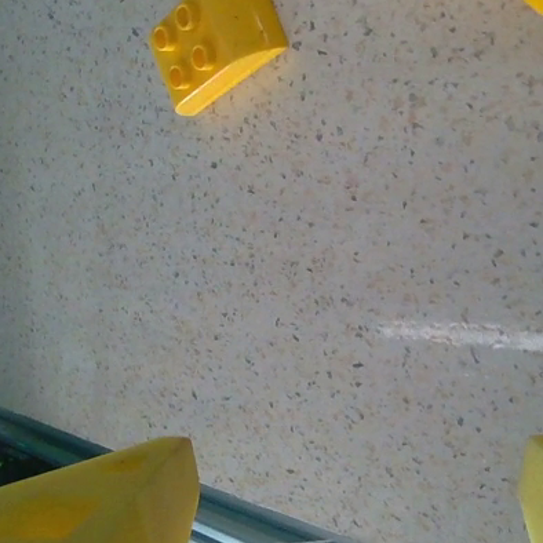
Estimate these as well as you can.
The gripper needs to line up with the yellow lego located at (223, 32); what side-to-side move does that take in centimeters?
=> left: 4.8
What's the approach distance from the fingertips to the yellow lego located at (223, 32) in centimeters? Digits only.
=> 14.6
